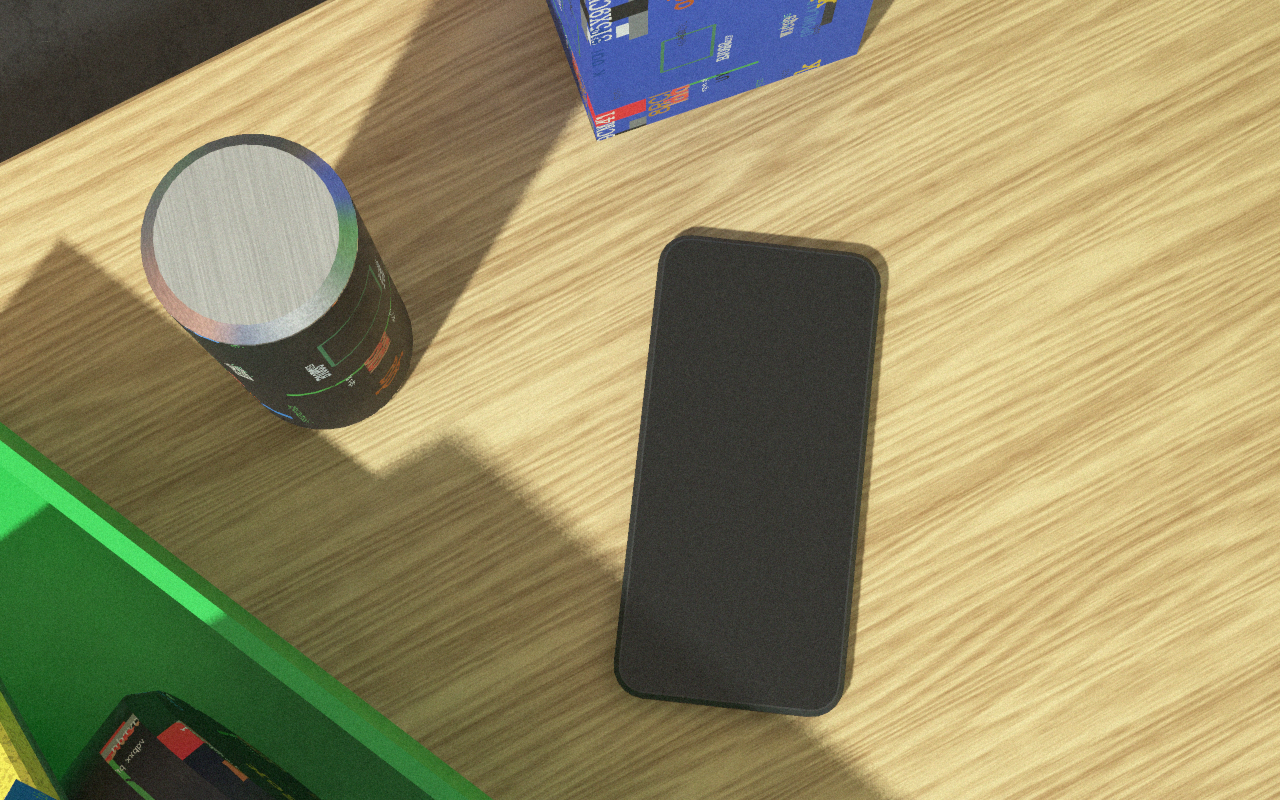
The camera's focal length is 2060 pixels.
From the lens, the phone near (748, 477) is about 61.4 centimetres away.
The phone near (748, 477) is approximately 6.7 centimetres in width.
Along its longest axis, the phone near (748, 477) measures 14.0 centimetres.
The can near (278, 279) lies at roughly 49.6 centimetres from the camera.
